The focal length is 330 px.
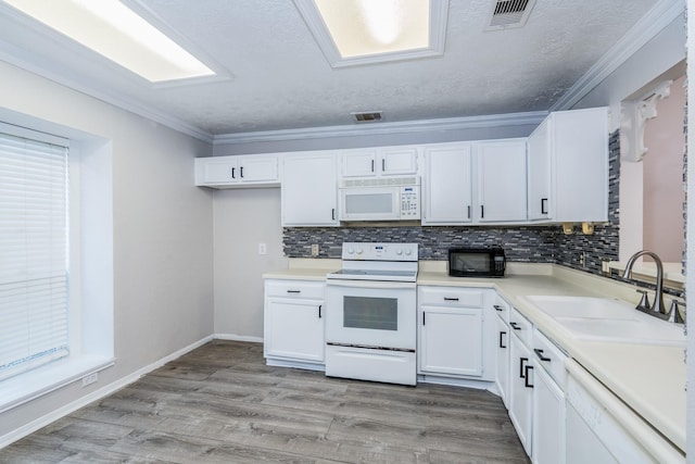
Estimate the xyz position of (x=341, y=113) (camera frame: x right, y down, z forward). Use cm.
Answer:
(-5, -107, 303)

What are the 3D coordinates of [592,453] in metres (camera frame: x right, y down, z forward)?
(0.80, 0.72, 1.08)

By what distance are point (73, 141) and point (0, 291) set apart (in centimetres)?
116

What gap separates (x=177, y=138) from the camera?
10.6 ft

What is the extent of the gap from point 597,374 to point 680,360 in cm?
30

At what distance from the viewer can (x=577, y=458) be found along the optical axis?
3.93 feet

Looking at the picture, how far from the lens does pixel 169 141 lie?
314 cm

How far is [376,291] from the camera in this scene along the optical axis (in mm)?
2740

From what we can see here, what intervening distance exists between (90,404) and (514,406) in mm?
2880

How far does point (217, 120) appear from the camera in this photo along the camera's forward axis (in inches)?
126

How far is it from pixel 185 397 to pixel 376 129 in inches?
112

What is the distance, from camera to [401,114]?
3.04 meters

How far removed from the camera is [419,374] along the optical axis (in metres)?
2.71

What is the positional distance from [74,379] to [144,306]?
695 millimetres

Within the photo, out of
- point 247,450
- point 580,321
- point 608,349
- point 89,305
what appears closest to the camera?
point 608,349

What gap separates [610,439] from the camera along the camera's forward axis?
97 centimetres

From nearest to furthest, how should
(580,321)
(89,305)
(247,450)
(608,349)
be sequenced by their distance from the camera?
1. (608,349)
2. (580,321)
3. (247,450)
4. (89,305)

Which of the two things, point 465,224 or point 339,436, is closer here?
point 339,436

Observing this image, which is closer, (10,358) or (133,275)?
(10,358)

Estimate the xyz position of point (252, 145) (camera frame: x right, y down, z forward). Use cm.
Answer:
(-105, -96, 369)

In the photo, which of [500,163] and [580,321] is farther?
[500,163]

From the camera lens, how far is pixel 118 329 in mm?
2627

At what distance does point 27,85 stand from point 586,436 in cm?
328
